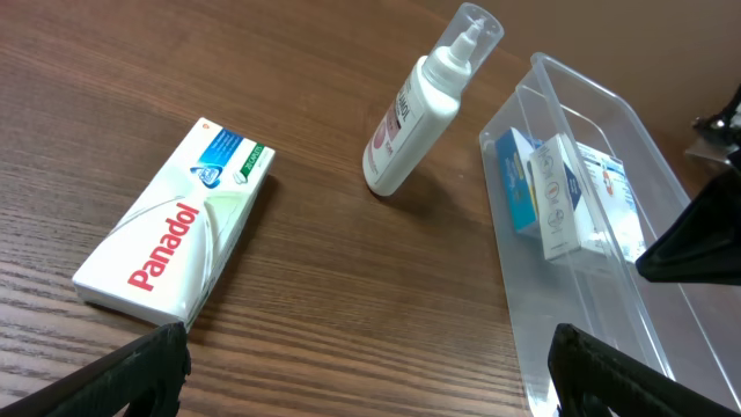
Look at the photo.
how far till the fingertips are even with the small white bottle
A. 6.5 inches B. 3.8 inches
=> A
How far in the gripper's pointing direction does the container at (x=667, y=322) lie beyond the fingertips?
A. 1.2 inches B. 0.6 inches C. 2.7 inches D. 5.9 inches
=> D
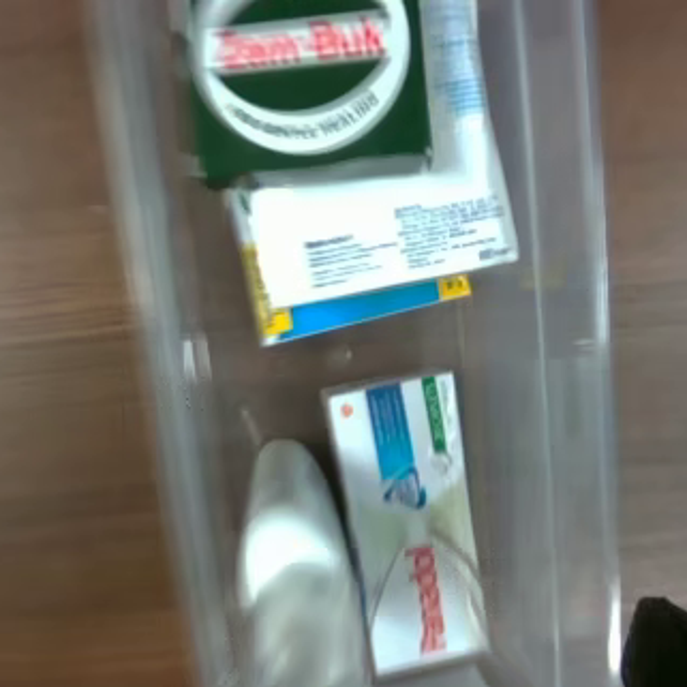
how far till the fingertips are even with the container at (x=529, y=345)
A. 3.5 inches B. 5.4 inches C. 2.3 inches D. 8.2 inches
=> D
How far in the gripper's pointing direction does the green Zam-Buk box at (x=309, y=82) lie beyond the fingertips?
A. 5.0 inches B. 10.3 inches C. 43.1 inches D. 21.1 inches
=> A
